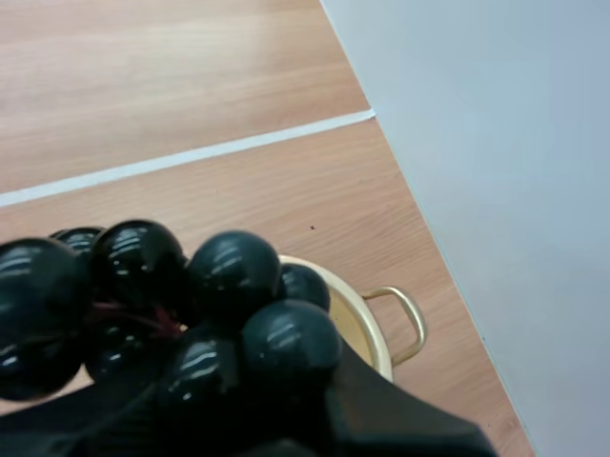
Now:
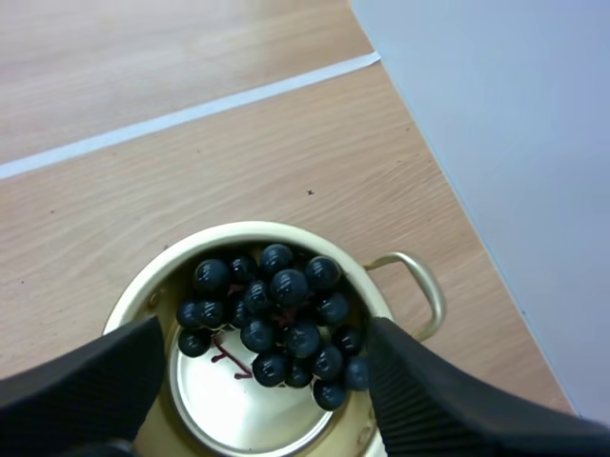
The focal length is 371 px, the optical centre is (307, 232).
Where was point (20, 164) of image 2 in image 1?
[55, 186]
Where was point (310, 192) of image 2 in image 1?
[312, 227]
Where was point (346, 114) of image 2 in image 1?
[344, 161]
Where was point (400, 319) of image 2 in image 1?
[384, 340]
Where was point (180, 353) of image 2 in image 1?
hidden
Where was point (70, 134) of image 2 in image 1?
[101, 162]
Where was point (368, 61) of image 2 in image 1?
[365, 116]
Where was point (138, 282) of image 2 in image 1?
hidden
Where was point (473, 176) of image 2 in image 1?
[448, 223]
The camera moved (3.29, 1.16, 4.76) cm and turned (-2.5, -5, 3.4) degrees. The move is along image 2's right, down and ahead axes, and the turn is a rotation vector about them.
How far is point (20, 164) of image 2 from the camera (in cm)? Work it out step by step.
Same point in image 1: (55, 186)
Lens distortion: small
With the camera's turn undone = (55, 186) rotated by (2.5, 5, -3.4) degrees = (96, 186)
Disparity in x = 96 - 20 = 76 px
Pixels from centre = 96 - 307 = -211 px
Depth = (focal length * move right - pixels from centre * move ahead) / disparity = (371 * 3.29 - (-211) * 4.76) / 76 = (1220.59 - (-1004.36)) / 76 = 2224.95 / 76 = 29.3 cm
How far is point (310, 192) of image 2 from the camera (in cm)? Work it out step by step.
Same point in image 1: (312, 227)
Lens distortion: small
With the camera's turn undone = (312, 227) rotated by (2.5, 5, -3.4) degrees = (344, 209)
Disparity in x = 344 - 310 = 34 px
Pixels from centre = 344 - 307 = 37 px
Depth = (focal length * move right - pixels from centre * move ahead) / disparity = (371 * 3.29 - 37 * 4.76) / 34 = (1220.59 - 176.12) / 34 = 1044.47 / 34 = 30.7 cm
